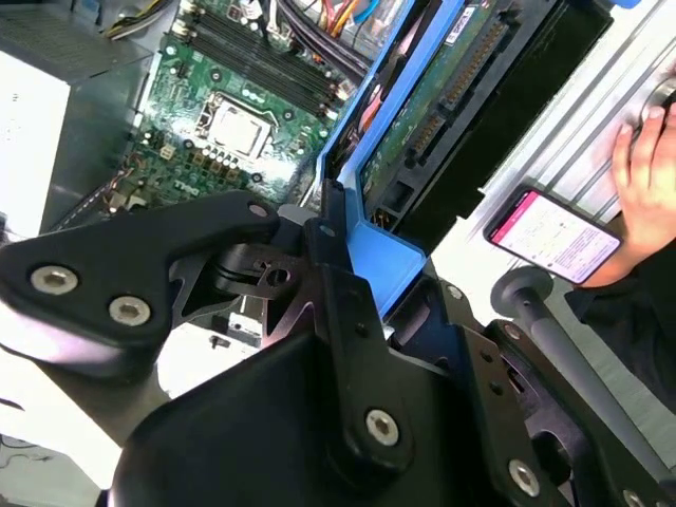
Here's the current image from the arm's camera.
closest to cam between point 50,73 and point 340,96?
(A) point 340,96 (B) point 50,73
Answer: (B)
quick check: point 348,70 or point 248,118 closer to cam?
(A) point 348,70 (B) point 248,118
Answer: (A)
Checking: how far is point 350,94 from my camera right now?
(A) 320.5 cm (B) 77.6 cm (C) 38.2 cm (D) 157.7 cm
Answer: (C)
